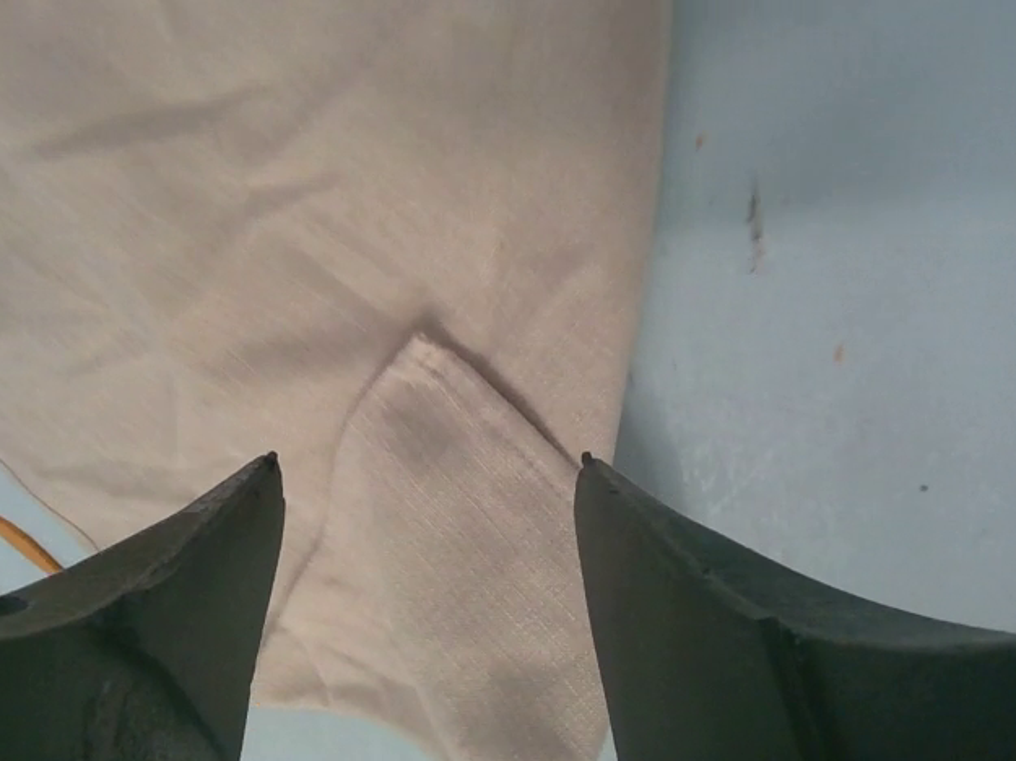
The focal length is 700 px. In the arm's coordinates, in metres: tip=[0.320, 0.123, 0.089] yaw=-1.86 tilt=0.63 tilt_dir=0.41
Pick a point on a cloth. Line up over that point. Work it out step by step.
Cloth: pixel (293, 212)
Going straight down, the gripper lands at: (538, 349)
Gap right in the image ≈ -0.086 m
Gap up in the image ≈ 0.035 m
Image right, in the arm's axes = (cos(yaw), sin(yaw)) = (cos(-1.86), sin(-1.86)) = (-0.285, -0.958)
Image up, in the arm's axes = (-sin(yaw), cos(yaw)) = (0.958, -0.285)
Move = gap right × image right + gap up × image up = -0.086 × (-0.285, -0.958) + 0.035 × (0.958, -0.285) = (0.058, 0.072) m
New position = tip + move = (0.320, 0.123) + (0.058, 0.072) = (0.378, 0.195) m
Length of the move = √(0.058² + 0.072²) = 0.092 m
Lined up before moving (within 0.02 m)? 0.092 ≥ 0.02, so no
